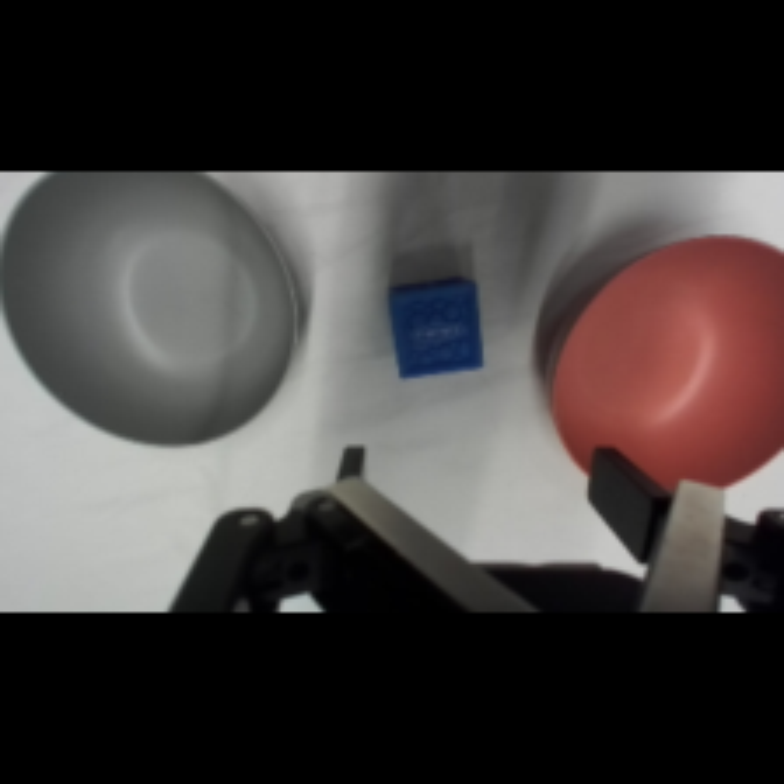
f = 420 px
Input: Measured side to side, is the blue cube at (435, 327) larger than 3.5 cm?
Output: yes
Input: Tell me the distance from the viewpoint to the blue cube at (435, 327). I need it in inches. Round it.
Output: 11
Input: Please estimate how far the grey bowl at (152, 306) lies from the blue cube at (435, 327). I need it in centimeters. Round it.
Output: 21
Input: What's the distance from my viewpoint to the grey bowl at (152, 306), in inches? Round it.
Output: 12
